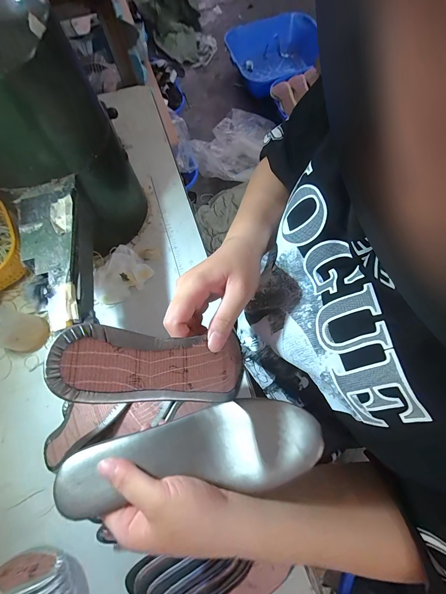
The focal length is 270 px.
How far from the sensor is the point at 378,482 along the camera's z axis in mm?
271

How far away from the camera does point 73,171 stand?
381 millimetres

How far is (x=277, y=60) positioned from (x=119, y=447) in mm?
2100

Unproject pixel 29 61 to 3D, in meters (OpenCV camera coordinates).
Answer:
(-0.201, -0.245, 0.282)

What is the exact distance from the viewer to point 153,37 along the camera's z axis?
1626 millimetres

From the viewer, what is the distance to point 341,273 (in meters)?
0.25

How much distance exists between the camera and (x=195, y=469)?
0.832ft

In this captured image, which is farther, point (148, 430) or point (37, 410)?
point (37, 410)

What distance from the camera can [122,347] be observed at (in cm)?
19.9

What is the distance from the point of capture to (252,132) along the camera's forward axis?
1.50 metres

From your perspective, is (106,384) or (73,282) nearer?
(106,384)

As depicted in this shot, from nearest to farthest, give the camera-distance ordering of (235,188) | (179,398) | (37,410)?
(179,398)
(37,410)
(235,188)

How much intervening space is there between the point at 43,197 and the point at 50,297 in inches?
6.07

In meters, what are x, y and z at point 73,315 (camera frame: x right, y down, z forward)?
(-0.175, 0.022, 0.318)

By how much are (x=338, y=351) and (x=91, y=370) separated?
0.613 ft

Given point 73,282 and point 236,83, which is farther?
point 236,83

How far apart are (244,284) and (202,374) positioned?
90 mm

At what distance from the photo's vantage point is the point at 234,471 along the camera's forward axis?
245 mm

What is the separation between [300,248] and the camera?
0.26 metres

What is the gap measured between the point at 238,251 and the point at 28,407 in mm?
445

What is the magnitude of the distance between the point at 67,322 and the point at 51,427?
24.5 cm

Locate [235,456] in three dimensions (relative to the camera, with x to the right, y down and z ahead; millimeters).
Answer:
(11, 147, 249)

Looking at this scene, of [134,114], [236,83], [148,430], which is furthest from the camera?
[236,83]
